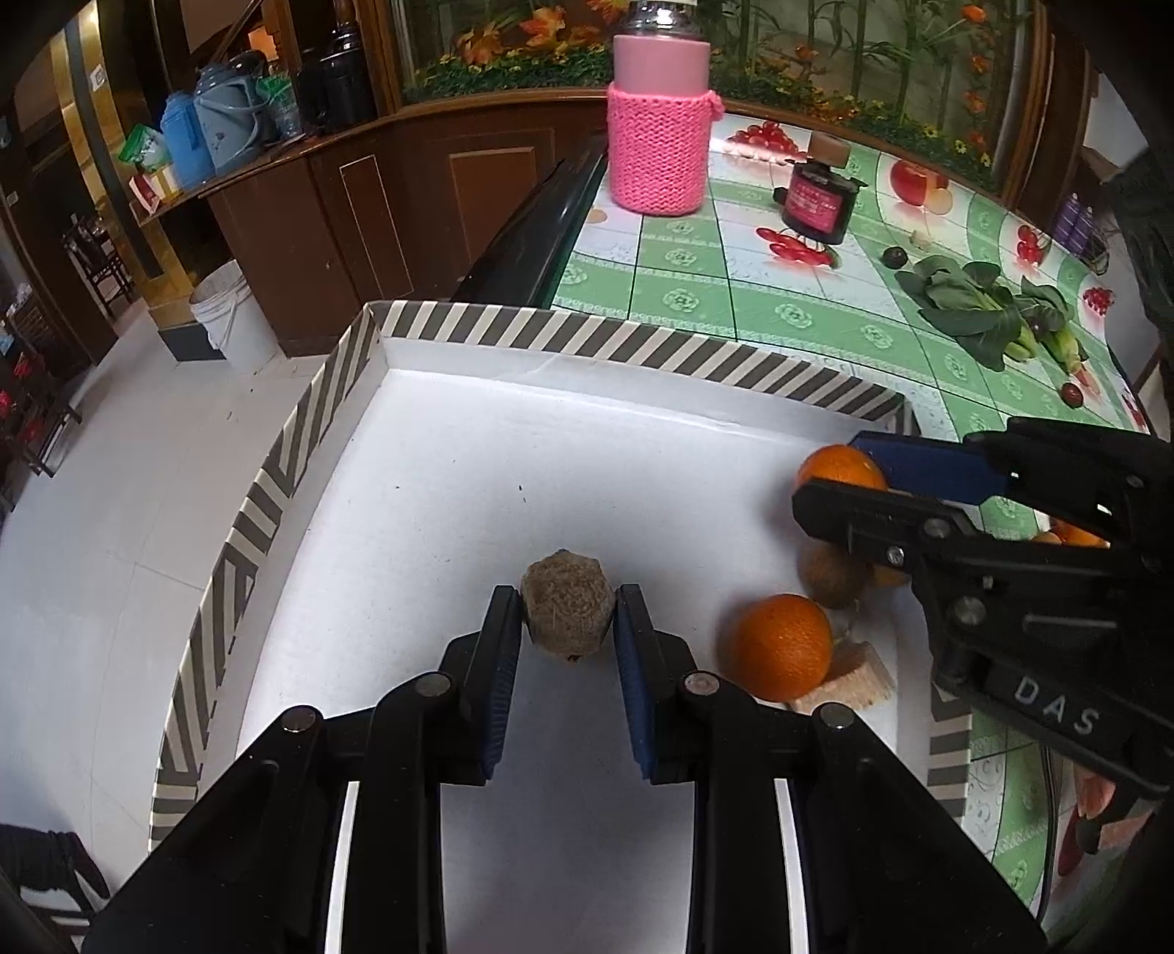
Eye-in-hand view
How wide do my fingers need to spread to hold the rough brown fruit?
roughly 0.9 in
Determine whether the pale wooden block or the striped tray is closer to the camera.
the pale wooden block
